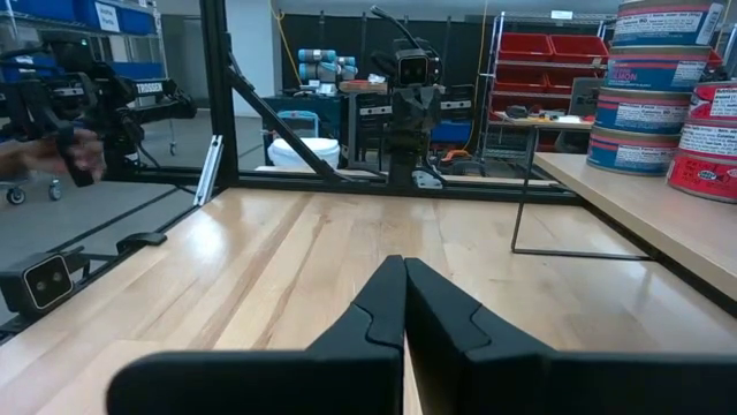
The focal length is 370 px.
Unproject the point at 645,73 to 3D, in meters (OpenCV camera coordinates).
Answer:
(0.272, -0.135, 0.362)

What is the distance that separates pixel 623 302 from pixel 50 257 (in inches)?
24.59

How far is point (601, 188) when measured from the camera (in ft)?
1.120

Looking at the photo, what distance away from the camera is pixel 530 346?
2.33 inches

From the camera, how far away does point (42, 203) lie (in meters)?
3.144

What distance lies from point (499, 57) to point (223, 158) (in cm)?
363.2

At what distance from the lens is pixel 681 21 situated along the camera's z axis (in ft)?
1.108

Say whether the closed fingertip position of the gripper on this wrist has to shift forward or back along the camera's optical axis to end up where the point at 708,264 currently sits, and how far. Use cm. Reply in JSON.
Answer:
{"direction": "forward", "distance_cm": 10.0}

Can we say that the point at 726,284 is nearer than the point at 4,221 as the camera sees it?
Yes

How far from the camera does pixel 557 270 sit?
0.496 m

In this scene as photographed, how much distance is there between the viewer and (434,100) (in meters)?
0.556

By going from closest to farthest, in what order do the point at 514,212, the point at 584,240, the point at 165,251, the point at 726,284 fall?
the point at 726,284
the point at 165,251
the point at 584,240
the point at 514,212

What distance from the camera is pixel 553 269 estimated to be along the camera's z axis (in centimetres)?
49.9

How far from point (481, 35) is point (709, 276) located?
4014mm

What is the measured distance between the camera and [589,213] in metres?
0.713

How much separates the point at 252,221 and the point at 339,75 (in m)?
2.628

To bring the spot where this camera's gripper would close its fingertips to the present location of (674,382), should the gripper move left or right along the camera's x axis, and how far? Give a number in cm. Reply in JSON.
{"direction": "right", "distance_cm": 1.8}

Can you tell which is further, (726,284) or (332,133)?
(332,133)

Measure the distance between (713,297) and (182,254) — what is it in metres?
0.670

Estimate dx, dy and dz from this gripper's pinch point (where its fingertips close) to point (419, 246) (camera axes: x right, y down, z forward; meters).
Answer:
(0.063, 0.035, 0.441)

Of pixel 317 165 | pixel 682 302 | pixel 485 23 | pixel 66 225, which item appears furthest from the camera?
pixel 485 23

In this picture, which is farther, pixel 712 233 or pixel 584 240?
pixel 584 240

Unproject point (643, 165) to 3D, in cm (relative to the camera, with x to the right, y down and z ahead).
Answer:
(28.5, -4.7, 38.3)

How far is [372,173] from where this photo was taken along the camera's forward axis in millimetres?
863

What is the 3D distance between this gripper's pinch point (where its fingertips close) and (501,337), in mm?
48

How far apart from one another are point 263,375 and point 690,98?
0.474 m

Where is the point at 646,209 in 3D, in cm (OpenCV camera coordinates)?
(21.8, -0.1, 28.9)
